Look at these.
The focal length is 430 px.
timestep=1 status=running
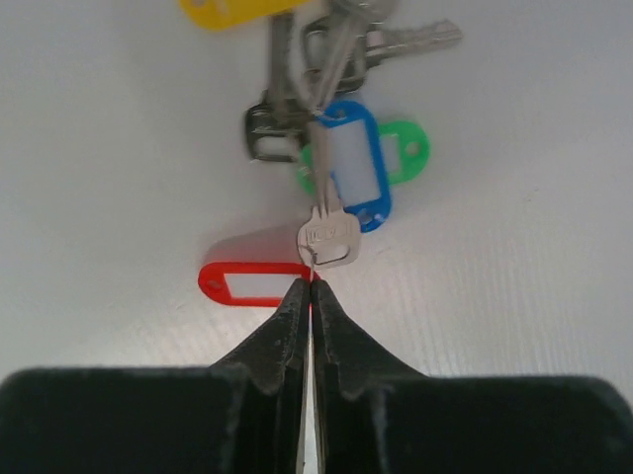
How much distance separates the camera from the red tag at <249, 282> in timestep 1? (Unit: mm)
166 mm

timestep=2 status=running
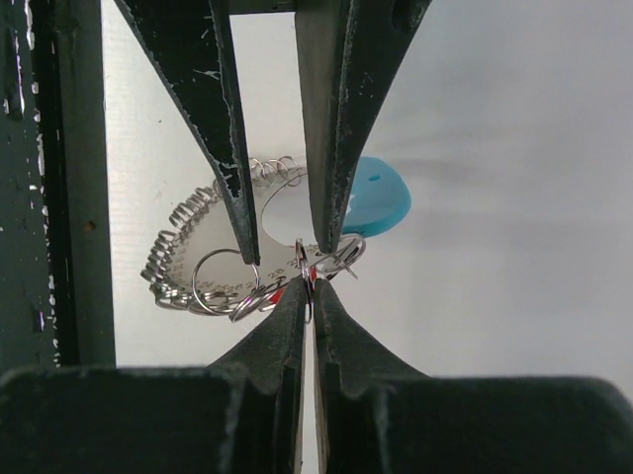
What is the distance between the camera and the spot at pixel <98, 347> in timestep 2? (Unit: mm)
334 mm

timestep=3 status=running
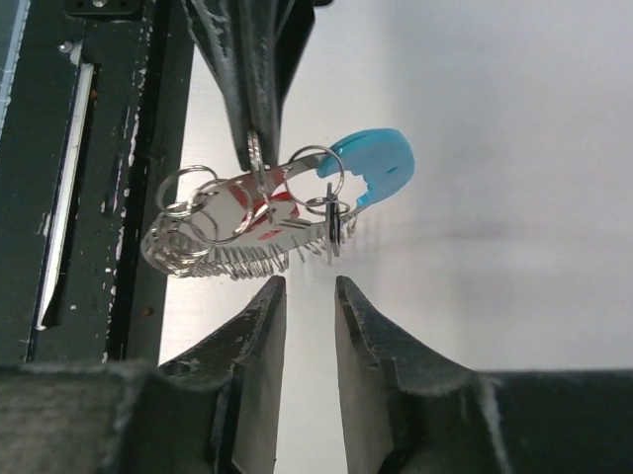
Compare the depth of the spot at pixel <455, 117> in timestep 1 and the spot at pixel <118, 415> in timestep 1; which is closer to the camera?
the spot at pixel <118, 415> in timestep 1

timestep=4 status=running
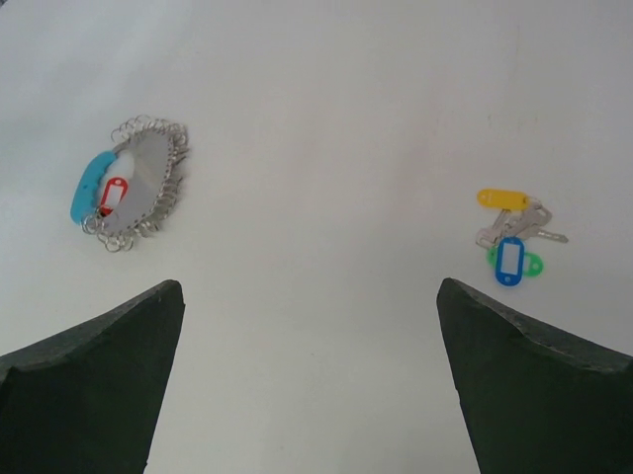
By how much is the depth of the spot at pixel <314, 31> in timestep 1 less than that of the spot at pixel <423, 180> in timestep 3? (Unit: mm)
205 mm

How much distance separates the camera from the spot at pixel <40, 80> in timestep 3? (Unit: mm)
375 mm

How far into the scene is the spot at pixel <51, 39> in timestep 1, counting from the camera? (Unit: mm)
136 mm

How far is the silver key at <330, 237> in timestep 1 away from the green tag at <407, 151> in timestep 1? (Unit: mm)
42 mm

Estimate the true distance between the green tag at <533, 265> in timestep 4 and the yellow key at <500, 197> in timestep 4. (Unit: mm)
77 mm

